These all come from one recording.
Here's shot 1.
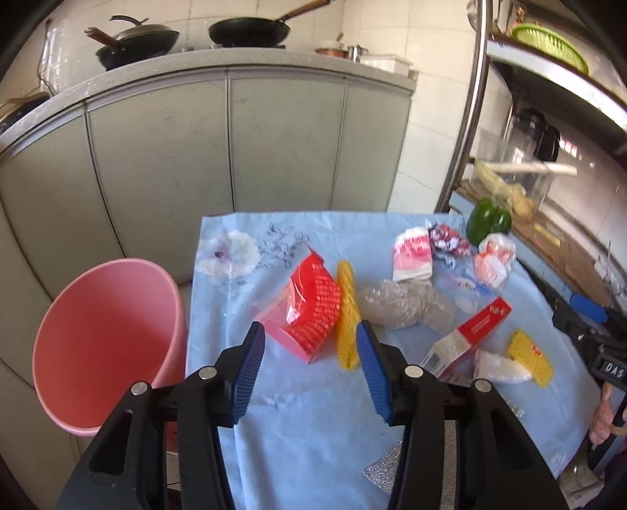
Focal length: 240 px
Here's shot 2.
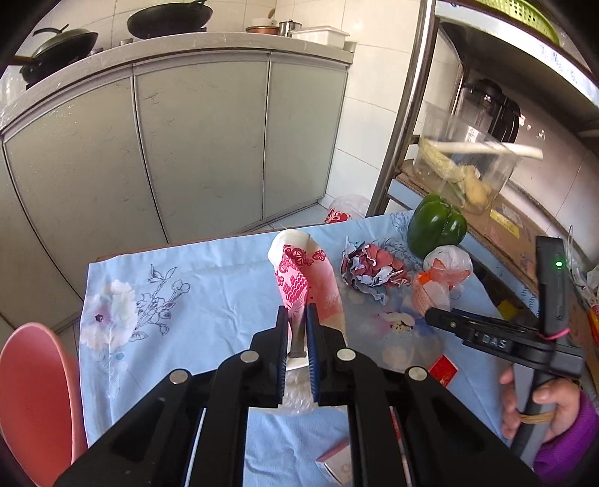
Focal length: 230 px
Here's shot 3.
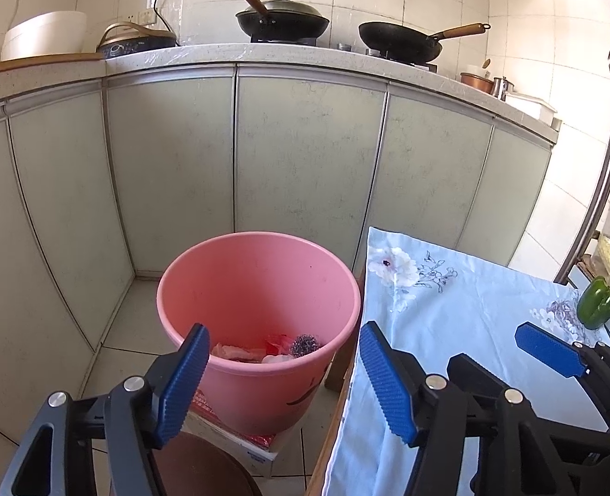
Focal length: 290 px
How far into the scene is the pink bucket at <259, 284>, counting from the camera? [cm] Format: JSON {"value_cm": 42.2}
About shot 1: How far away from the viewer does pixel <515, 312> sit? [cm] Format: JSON {"value_cm": 24.8}
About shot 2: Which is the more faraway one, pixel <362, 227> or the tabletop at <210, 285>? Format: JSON {"value": "pixel <362, 227>"}
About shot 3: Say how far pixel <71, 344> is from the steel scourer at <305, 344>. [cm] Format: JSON {"value_cm": 57.9}
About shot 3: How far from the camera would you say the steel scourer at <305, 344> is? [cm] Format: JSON {"value_cm": 37.1}
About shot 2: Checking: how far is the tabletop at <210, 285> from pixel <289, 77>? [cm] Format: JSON {"value_cm": 71.0}
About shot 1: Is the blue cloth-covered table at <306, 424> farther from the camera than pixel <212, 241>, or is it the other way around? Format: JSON {"value": "pixel <212, 241>"}
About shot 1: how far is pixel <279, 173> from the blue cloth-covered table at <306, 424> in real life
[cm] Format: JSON {"value_cm": 74.0}
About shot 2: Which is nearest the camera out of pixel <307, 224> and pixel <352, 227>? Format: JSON {"value": "pixel <352, 227>"}
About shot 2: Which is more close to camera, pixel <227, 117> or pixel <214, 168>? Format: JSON {"value": "pixel <227, 117>"}
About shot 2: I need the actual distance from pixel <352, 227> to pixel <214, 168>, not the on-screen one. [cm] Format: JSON {"value_cm": 53.4}
